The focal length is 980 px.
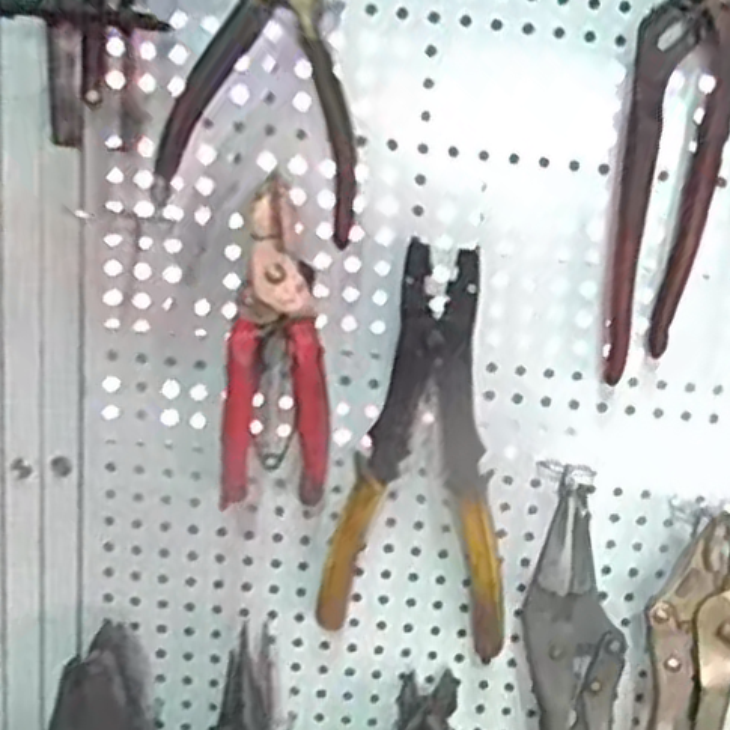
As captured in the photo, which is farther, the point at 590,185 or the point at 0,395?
the point at 0,395

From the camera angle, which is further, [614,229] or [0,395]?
[0,395]

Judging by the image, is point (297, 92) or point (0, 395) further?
point (0, 395)

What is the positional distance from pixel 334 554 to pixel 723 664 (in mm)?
224

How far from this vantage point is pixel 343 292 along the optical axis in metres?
0.552

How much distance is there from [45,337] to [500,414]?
0.846 feet

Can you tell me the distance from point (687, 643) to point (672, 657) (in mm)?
11

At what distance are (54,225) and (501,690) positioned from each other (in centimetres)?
36.6

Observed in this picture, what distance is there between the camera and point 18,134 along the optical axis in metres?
0.540

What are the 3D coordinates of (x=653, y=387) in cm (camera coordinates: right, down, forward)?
(16.3, 1.3, 53.9)

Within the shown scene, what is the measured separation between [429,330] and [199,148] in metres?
0.154

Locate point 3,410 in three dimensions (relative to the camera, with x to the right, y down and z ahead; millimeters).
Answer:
(-202, 28, 595)

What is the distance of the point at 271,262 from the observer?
1.655 ft

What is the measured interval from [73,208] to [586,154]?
0.889ft

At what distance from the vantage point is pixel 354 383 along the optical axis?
0.557 metres

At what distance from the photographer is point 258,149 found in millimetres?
539

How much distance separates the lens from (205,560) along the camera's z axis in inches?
23.26

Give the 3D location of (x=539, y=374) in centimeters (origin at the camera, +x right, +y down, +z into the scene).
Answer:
(9.9, 0.6, 54.7)

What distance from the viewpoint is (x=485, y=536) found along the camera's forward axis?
0.532 metres

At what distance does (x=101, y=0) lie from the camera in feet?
1.592

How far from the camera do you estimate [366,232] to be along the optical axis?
0.546 m
